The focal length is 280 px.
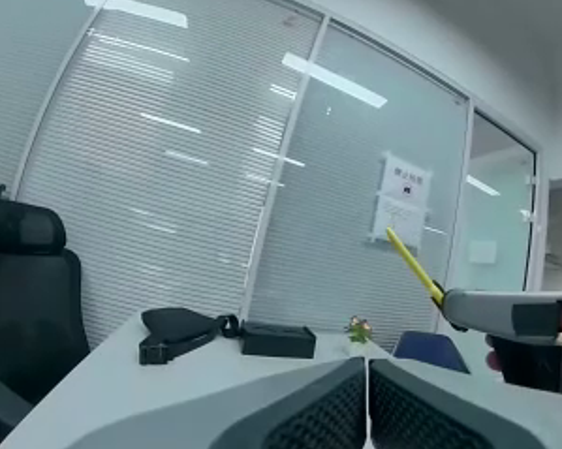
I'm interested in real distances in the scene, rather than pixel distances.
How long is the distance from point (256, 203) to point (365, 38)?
1094 mm

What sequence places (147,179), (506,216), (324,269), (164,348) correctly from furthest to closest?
(506,216), (324,269), (147,179), (164,348)

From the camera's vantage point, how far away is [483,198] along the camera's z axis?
5.050 feet

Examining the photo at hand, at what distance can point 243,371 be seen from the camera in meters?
0.741

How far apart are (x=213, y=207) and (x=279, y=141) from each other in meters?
0.403

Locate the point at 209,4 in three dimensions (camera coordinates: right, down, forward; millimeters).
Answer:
(-402, -1052, 1214)

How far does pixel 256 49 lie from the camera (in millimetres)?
1251

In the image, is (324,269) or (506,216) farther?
(506,216)

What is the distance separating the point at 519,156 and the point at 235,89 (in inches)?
82.00

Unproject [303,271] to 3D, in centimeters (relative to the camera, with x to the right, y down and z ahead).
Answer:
(9.6, 21.0, 126.1)

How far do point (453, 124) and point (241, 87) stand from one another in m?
1.249

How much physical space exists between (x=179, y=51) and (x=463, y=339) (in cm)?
220.6

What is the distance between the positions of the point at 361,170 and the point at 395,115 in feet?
1.288

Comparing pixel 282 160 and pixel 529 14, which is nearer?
pixel 282 160

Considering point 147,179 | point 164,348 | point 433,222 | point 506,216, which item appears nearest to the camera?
point 164,348

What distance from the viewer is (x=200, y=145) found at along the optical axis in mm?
1194

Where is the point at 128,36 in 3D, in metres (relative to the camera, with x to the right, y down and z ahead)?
(-0.726, -0.822, 1.136)

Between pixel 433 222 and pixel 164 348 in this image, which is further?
pixel 433 222

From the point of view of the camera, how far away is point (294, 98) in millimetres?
1279

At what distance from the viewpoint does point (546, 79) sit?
5.534 ft

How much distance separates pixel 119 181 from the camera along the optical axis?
3.693 ft

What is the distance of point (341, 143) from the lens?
131.5 cm

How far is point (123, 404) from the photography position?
1.556 ft
